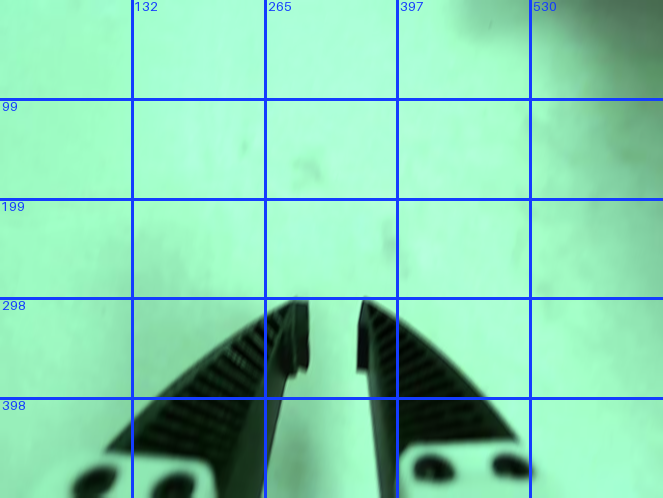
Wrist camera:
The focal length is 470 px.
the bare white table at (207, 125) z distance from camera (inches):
8.8
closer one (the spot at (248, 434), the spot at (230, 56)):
spot at (248, 434)
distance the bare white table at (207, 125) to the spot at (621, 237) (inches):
7.1
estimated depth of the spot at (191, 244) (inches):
8.0
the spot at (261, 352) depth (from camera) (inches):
4.6
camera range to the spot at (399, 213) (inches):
7.3
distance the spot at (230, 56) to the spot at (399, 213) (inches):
4.9
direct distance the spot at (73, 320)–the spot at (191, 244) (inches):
2.4
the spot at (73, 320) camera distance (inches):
8.0
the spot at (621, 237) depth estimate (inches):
6.4
